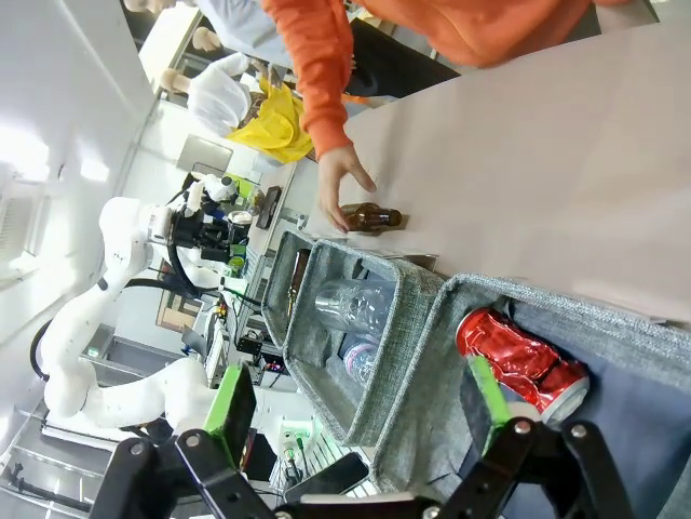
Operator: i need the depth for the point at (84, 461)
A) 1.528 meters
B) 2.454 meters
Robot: B
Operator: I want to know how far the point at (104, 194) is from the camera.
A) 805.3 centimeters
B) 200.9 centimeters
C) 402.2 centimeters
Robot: C
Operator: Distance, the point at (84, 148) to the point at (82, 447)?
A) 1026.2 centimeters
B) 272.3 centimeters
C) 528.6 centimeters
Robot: B
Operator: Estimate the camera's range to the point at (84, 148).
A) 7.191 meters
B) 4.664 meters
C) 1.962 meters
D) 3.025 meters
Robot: D
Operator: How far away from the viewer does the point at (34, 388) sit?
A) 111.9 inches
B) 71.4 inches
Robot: A
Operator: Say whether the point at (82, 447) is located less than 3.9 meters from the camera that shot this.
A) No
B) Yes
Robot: B
